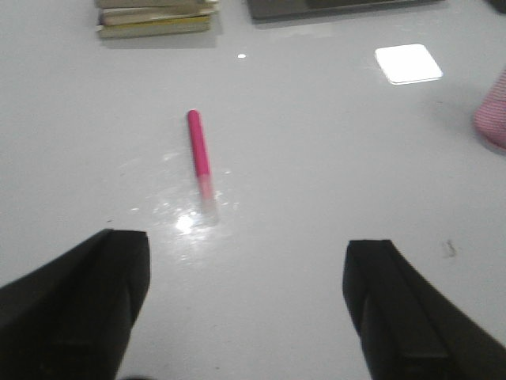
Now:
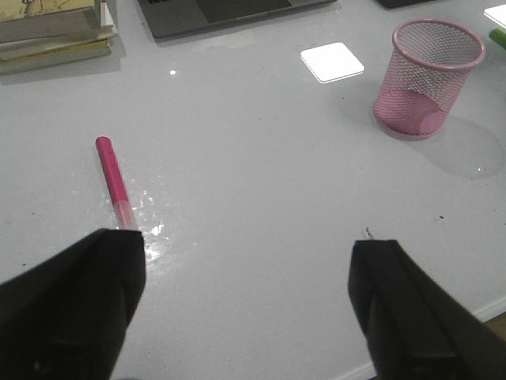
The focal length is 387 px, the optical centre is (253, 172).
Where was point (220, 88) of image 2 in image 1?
[310, 76]
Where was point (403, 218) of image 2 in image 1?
[491, 241]
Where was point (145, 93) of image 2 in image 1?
[237, 72]
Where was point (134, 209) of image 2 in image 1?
[215, 184]
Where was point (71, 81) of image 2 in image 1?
[169, 52]
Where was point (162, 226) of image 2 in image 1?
[238, 203]
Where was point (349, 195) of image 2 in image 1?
[433, 206]
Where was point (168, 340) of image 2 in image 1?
[234, 314]
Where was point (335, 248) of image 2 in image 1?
[412, 259]
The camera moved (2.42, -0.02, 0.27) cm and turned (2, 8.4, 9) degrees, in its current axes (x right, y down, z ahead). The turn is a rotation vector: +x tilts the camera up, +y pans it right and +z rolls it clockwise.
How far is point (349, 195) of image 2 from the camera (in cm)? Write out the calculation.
In image 1: (433, 206)
Lens distortion: small
Corrected for the turn = (433, 206) rotated by (-2, -8.4, -9) degrees = (372, 195)
Shift in x = 372 - 349 = 23 px
Pixels from centre = 372 - 253 = 119 px
Depth = (focal length * move right - pixels from centre * move ahead) / shift = (387 * 2.42 - 119 * 0.27) / 23 = (936.54 - 32.13) / 23 = 904.41 / 23 = 39.3 cm
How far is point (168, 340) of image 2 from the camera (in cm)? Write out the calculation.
In image 1: (234, 314)
Lens distortion: small
Corrected for the turn = (234, 314) rotated by (-2, -8.4, -9) degrees = (200, 337)
Shift in x = 200 - 168 = 32 px
Pixels from centre = 200 - 253 = -53 px
Depth = (focal length * move right - pixels from centre * move ahead) / shift = (387 * 2.42 - (-53) * 0.27) / 32 = (936.54 - (-14.31)) / 32 = 950.85 / 32 = 29.7 cm
